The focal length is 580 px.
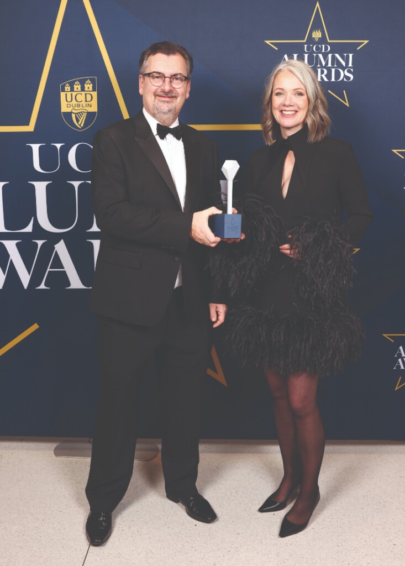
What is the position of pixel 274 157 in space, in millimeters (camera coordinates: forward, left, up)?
(2199, -272, 474)

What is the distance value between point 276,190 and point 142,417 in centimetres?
150

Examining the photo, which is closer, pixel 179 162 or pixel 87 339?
pixel 179 162

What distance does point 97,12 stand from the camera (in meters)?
2.73

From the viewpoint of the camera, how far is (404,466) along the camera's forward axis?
280 centimetres

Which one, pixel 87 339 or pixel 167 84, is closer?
pixel 167 84

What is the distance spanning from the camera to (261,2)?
271 centimetres

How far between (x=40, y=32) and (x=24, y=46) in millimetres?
100

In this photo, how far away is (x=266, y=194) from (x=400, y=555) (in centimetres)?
141

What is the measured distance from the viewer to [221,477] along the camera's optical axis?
271 cm

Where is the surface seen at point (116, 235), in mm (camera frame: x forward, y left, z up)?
(2057, 303, 167)

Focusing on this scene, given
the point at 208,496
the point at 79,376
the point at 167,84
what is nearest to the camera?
the point at 167,84

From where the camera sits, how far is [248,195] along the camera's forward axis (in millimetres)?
2094

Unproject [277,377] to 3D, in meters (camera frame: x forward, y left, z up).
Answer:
(2.25, -0.29, -0.37)

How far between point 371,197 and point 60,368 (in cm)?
178

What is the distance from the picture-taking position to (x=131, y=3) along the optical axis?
272cm

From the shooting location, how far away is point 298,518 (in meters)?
2.25

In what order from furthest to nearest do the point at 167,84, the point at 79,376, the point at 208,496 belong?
the point at 79,376
the point at 208,496
the point at 167,84

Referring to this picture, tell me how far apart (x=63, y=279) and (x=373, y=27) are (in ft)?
6.30

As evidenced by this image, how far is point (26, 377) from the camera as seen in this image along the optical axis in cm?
301

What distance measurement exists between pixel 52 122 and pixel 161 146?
915mm

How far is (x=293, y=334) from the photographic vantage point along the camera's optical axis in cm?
205
